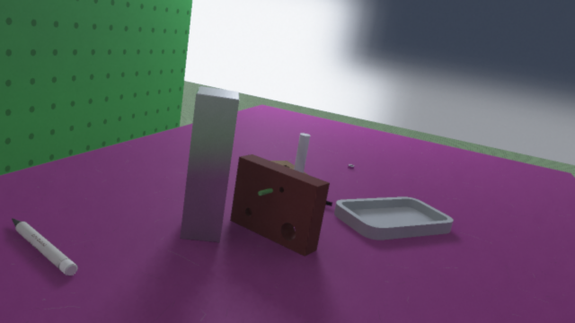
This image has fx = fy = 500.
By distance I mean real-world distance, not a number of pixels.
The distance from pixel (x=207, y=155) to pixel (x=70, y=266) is 6.0 inches.
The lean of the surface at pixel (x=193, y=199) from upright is 0 deg.
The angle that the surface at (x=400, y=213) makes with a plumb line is 90 deg.
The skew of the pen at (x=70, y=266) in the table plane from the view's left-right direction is 41 deg.
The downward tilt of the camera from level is 16 deg.
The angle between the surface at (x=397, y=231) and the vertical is 1 deg.
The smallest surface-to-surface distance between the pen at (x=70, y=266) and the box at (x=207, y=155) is 4.3 inches.
